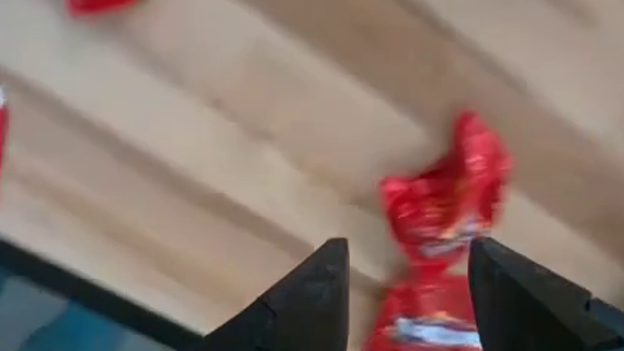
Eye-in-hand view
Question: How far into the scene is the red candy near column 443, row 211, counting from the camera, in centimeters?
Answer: 22.0 centimeters.

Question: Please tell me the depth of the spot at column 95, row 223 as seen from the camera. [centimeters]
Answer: Around 27.3 centimeters.

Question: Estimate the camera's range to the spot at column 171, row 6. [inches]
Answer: That's 8.5 inches.

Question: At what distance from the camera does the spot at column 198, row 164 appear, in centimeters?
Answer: Close to 24.9 centimeters.

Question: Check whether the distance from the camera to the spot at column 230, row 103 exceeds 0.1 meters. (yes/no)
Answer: yes

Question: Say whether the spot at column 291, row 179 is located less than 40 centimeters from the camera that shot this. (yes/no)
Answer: yes

